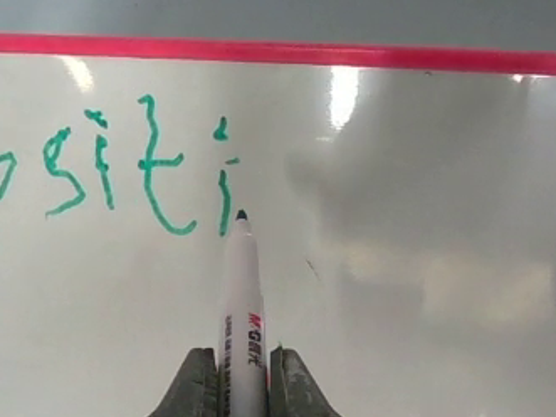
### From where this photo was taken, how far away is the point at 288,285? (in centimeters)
23.6

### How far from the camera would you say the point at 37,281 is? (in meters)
0.256

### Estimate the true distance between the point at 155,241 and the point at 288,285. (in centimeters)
4.7

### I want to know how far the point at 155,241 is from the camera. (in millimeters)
241

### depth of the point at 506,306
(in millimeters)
222

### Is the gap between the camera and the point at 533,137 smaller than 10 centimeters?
no

